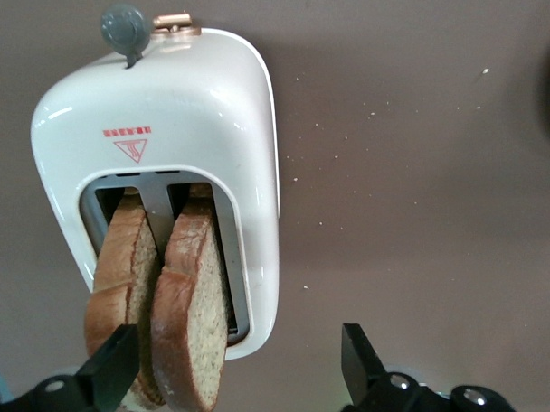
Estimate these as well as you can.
To line the gripper up with the bread slice near (189,307), it should move 2.4 centimetres to the left and 1.1 centimetres up.
The image puts the toaster at a depth of 17.0 centimetres.
Along the camera's viewing axis, the bread slice near (189,307) is 16.4 centimetres out.
To center on the toaster, the arm must translate left.
